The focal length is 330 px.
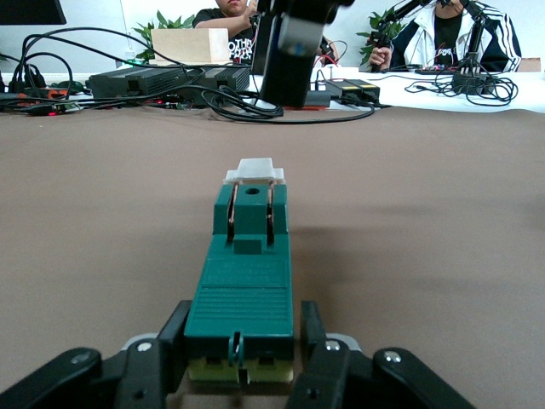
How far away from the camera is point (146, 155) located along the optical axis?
1.306 ft

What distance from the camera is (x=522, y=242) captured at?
231 millimetres

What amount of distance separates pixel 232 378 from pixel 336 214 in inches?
6.39

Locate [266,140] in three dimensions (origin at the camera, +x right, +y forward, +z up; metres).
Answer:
(-0.011, 0.446, 0.092)

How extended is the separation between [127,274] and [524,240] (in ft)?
0.887

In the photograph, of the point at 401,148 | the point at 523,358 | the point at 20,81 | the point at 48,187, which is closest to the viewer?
the point at 523,358

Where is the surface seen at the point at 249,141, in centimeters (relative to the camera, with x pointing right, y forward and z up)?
(-3.4, 44.3, 9.0)

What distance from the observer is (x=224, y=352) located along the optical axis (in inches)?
5.08

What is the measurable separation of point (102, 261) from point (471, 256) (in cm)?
24.4

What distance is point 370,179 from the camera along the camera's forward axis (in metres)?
0.329

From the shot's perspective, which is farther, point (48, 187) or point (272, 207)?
point (48, 187)

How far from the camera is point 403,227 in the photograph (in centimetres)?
24.8

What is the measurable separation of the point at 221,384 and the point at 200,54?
3.511ft

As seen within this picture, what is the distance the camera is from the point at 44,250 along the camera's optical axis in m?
0.227

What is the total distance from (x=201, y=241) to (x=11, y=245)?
135mm

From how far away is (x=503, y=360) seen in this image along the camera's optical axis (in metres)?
0.149

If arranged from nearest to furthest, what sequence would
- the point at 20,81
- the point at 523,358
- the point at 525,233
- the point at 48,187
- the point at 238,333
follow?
the point at 238,333 → the point at 523,358 → the point at 525,233 → the point at 48,187 → the point at 20,81

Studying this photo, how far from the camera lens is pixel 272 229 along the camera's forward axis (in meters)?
0.186

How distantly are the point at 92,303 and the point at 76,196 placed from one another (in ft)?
0.514

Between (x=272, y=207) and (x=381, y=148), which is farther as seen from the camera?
(x=381, y=148)

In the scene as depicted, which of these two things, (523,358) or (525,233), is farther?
(525,233)

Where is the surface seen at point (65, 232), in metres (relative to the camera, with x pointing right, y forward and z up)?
(-0.159, 0.248, -0.018)

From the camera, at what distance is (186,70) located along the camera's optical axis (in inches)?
26.96
